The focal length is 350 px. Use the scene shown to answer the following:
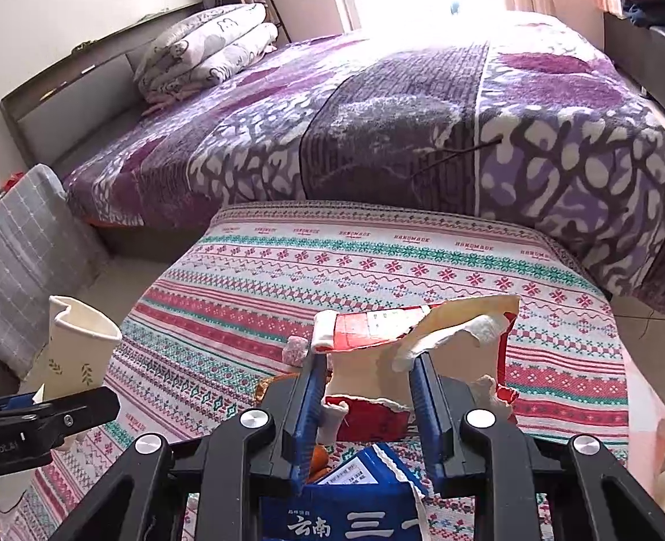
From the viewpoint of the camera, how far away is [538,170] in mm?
359

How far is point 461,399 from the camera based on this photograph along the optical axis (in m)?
0.087

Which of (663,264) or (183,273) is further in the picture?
(183,273)

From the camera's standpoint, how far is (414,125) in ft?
1.406

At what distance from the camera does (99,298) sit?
3.567ft

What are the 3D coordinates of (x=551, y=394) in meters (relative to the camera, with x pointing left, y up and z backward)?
(-0.162, -0.095, -0.218)

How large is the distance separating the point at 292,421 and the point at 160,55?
178.8 centimetres

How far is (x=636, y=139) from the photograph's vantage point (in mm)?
284

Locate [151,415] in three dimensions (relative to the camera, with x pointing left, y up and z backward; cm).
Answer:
(20.1, -15.5, -32.6)

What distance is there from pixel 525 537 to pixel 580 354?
0.868 ft

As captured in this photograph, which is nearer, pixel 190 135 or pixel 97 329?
pixel 97 329

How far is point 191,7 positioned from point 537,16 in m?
2.036

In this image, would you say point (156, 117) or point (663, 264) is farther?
point (156, 117)

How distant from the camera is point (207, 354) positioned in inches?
14.29

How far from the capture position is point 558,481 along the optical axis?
0.183 feet

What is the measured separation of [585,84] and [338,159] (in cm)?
41.2

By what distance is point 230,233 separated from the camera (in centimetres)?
52.6

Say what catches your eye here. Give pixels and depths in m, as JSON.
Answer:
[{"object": "torn red carton", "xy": [415, 345], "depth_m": 0.121}, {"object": "patterned tablecloth", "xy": [370, 270], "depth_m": 0.369}]
